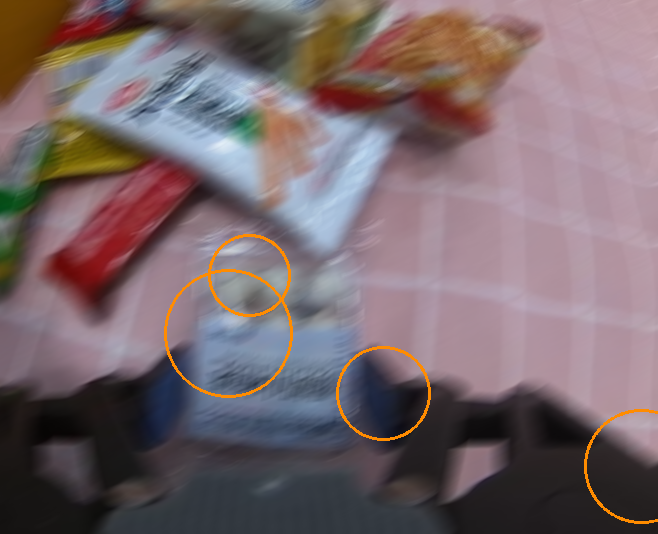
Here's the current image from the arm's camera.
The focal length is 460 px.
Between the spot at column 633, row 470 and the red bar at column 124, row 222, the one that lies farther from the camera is the red bar at column 124, row 222.
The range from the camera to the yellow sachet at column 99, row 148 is 18.6 centimeters.
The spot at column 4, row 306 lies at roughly 16.3 centimeters from the camera.
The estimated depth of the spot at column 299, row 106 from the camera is 18.5 centimeters.
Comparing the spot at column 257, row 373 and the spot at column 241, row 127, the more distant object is the spot at column 241, row 127.
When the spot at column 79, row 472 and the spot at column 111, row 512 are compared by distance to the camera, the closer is the spot at column 111, row 512.
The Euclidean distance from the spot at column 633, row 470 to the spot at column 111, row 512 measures 7.7 centimeters.
